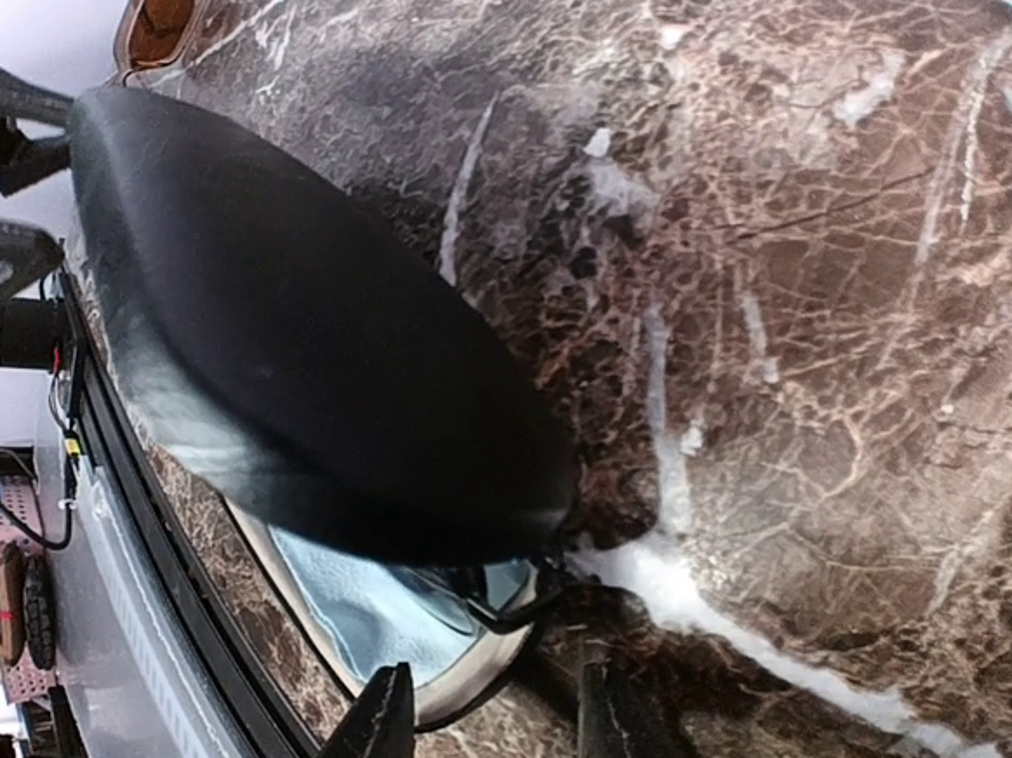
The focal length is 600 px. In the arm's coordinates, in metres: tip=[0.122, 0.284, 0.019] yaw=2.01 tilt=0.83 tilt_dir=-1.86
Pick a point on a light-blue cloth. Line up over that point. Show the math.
Light-blue cloth: at (385, 618)
Spot straight below the gripper: (543, 668)
Error right in the picture ≈ -0.039 m
Error up in the picture ≈ 0.003 m
Picture right, in the arm's axes = (cos(yaw), sin(yaw)) = (cos(2.01), sin(2.01)) = (-0.425, 0.905)
Picture up, in the arm's axes = (-sin(yaw), cos(yaw)) = (-0.905, -0.425)
Move = error right × picture right + error up × picture up = -0.039 × (-0.425, 0.905) + 0.003 × (-0.905, -0.425) = (0.014, -0.037) m
Target = tip + move = (0.122, 0.284) + (0.014, -0.037) = (0.136, 0.247) m
Length of the move = √(0.014² + (-0.037)²) = 0.040 m
Lined up before moving (within 0.02 m)? 0.040 ≥ 0.02, so no
